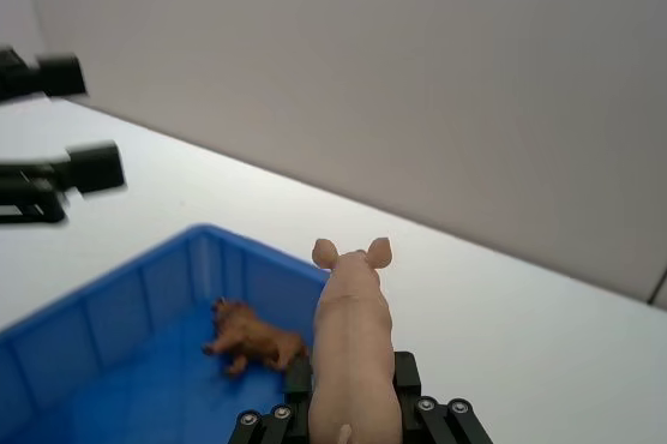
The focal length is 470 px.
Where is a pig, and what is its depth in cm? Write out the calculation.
Position in the image: (350, 357)
Edge pixels: (312, 355), (393, 351)
Apparent size = √((393 - 312)² + (355 - 351)²) = 81 px
Actual size ≈ 2.6 cm
Distance from the camera = focal length · actual size / apparent size = 470 · 2.6 / 81 = 15.1 cm
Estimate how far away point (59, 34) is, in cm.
74.2
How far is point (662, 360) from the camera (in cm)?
39.7
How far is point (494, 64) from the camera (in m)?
0.45
